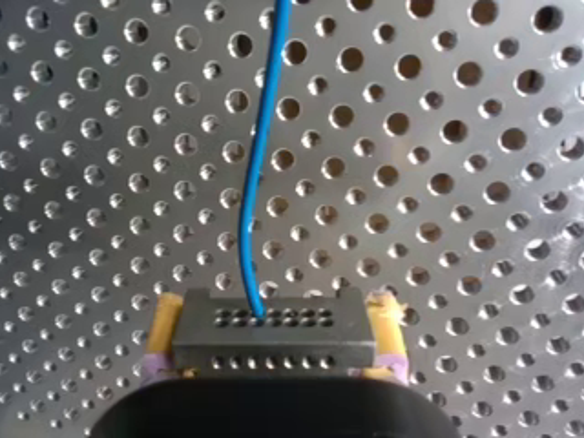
In the actual world, point 480,322 is how far from the black connector located at 269,333? Answer in a sentence. The estimated distance from the black connector located at 269,333 to point 480,322 is 143mm.
Figure out whether the black connector located at 269,333 or point 17,254 is nearer the camera. Answer in a sentence. Measured from the camera, the closer of point 17,254 and the black connector located at 269,333 is the black connector located at 269,333.
Estimate the distance that separates point 309,86 and point 573,31. Answer in a sentence. The straight-line distance between point 309,86 and point 573,31 is 88mm.
How far is point 309,86 from where the picture was taken? Answer in a sentence. In this image, the depth of point 309,86 is roughly 204mm.
Compared with point 99,150, is point 573,31 farther from the camera? Yes or no? no
Distance of point 367,232 from the lens? Answer in a sentence. The camera sees point 367,232 at a depth of 222mm.
How far is point 17,254 away from point 26,83? Answer in a sentence. Taking depth into account, point 17,254 and point 26,83 are 83mm apart.
Range to point 26,83? Answer in a sentence. Point 26,83 appears at a camera distance of 220mm.
